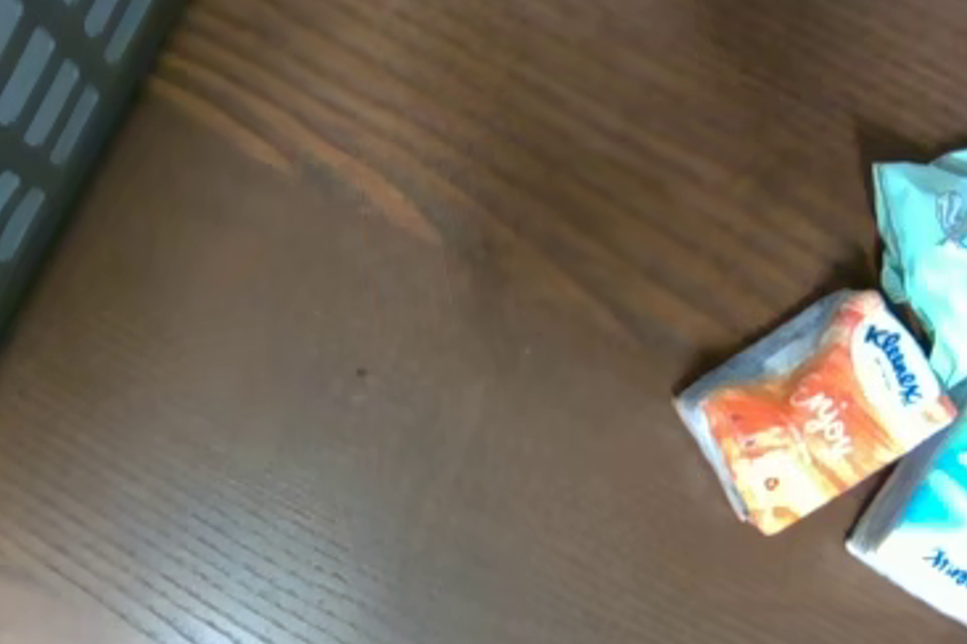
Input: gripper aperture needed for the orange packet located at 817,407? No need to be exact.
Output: 3 inches.
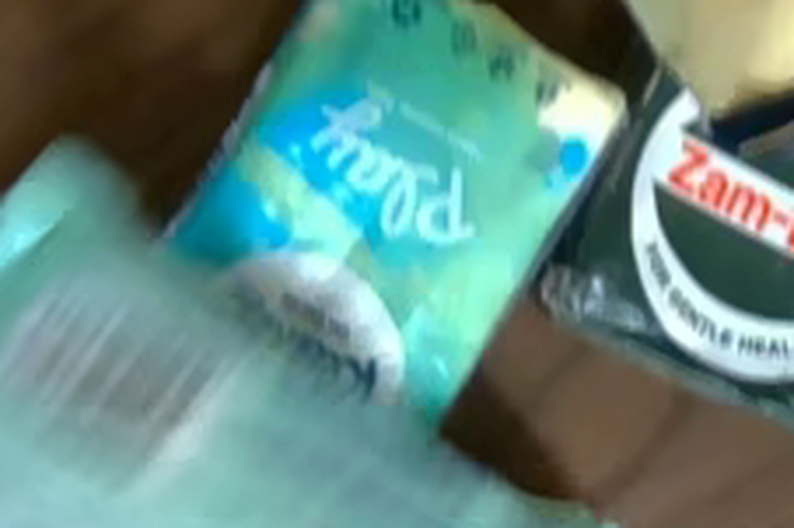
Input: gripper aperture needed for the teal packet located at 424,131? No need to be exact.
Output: 2 inches.
